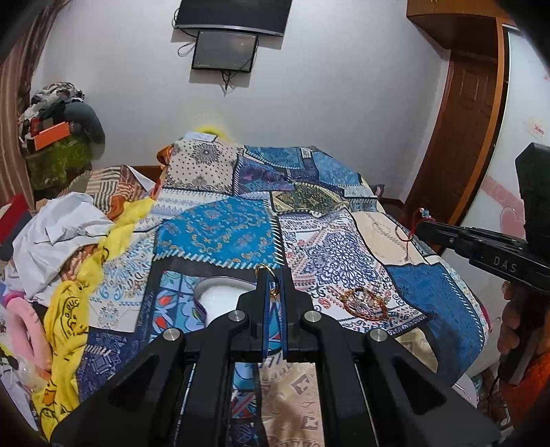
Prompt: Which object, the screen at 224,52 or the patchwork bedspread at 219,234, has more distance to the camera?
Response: screen

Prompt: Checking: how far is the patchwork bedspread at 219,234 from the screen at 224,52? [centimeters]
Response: 129.5

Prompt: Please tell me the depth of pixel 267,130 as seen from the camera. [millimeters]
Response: 1479

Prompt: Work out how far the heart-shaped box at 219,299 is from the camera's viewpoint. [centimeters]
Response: 24.6

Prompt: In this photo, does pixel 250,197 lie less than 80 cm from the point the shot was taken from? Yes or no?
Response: Yes.

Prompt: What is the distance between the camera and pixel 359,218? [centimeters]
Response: 49.6

